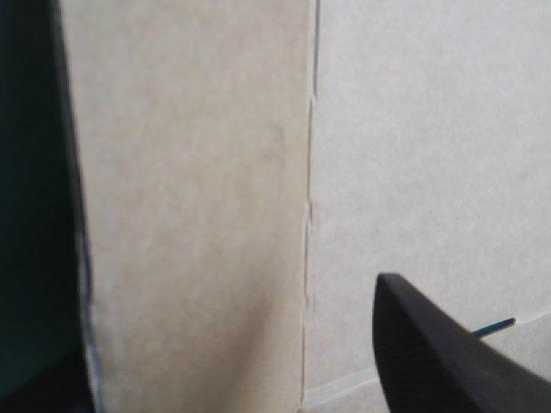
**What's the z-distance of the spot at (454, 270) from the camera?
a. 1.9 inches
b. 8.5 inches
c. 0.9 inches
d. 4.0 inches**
b

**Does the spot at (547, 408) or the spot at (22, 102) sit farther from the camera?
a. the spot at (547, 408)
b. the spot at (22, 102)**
b

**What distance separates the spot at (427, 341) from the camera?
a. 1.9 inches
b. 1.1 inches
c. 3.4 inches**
c

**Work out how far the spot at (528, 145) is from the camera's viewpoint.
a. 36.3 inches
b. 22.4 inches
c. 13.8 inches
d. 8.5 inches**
d

